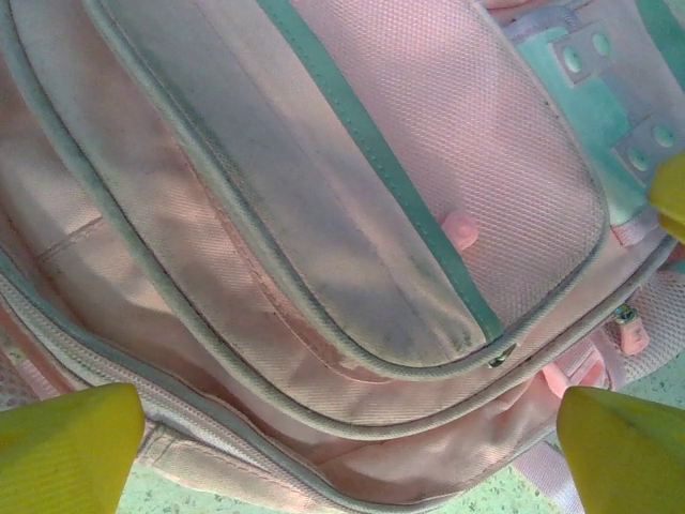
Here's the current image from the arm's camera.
Less than 8.6 in between the lens and the student bag @ (322, 214)? Answer yes or no.
Answer: Yes
Depth of point (352, 16) from the viewer? [inches]
Answer: The camera is 6 in from point (352, 16).
What's the distance to point (562, 317) from the camera position? [inches]
Answer: 7 in from the camera.
Tell me the distance from the camera to point (661, 46). [inches]
Answer: Somewhere near 9 in.
Could you estimate how far point (412, 32) is from the camera? [inches]
Answer: Its depth is about 7 in.
